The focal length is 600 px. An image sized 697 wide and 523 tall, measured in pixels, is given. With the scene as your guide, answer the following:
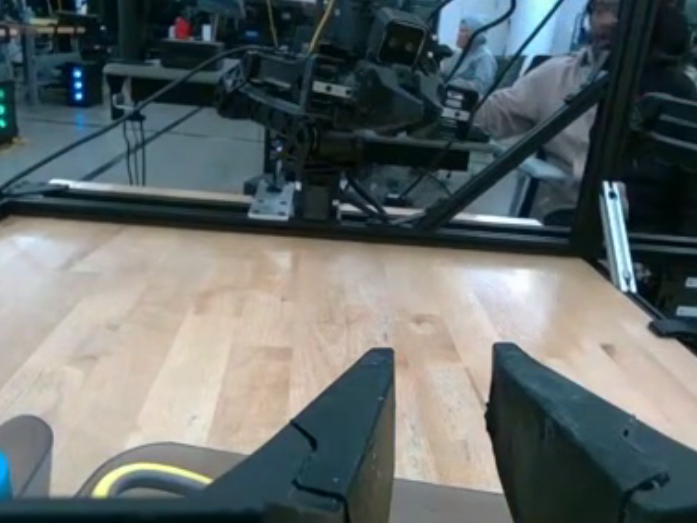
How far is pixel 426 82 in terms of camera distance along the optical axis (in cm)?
58.0

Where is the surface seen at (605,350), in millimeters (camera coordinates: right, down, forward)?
(235, 81, 533)

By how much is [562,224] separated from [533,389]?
81.3 cm

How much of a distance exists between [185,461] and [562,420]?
318 mm

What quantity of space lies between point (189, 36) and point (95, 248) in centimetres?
70.5

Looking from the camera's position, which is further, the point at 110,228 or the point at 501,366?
the point at 110,228

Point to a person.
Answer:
[562,71]

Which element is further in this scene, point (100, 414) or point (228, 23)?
point (228, 23)

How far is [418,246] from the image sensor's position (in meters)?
0.762

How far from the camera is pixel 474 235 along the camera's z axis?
2.531 ft

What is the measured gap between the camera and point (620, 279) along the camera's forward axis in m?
0.689

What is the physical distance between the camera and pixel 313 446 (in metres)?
0.068

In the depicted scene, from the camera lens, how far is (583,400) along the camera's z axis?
3.13 inches

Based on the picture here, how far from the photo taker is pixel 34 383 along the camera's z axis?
0.414 metres

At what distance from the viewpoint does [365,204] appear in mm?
787

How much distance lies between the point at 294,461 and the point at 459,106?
586mm

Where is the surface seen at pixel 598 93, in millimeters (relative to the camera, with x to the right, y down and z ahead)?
(306, -206, 714)

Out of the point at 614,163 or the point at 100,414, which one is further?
the point at 614,163
